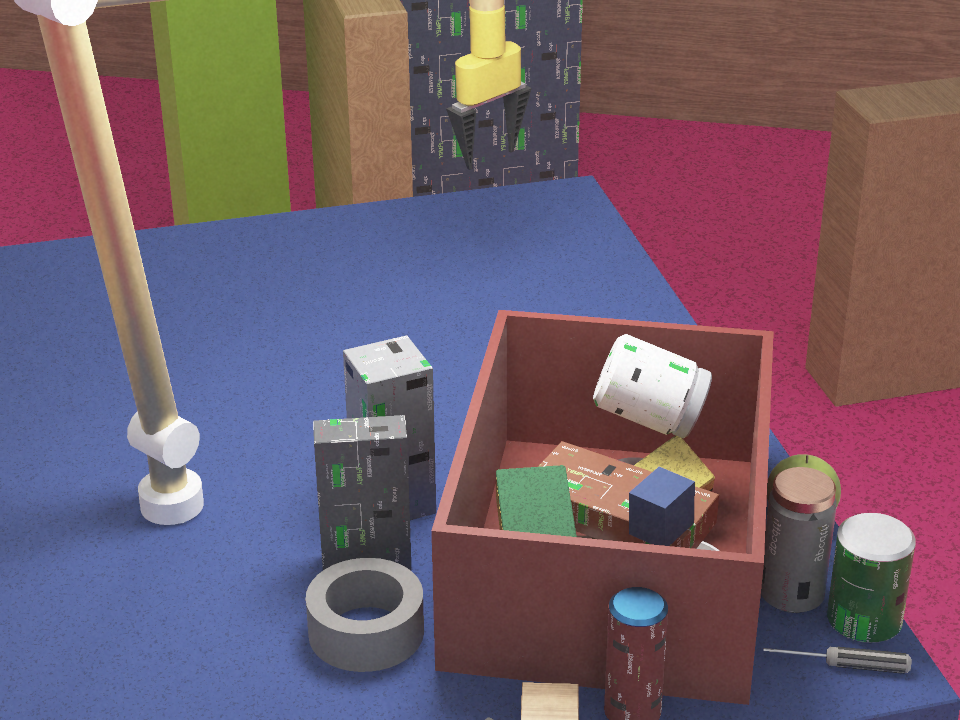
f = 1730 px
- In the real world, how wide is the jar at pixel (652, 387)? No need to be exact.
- 11 cm.
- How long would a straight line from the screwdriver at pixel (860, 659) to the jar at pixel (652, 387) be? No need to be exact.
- 34 cm.
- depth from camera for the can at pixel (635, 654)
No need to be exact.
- 155 cm.
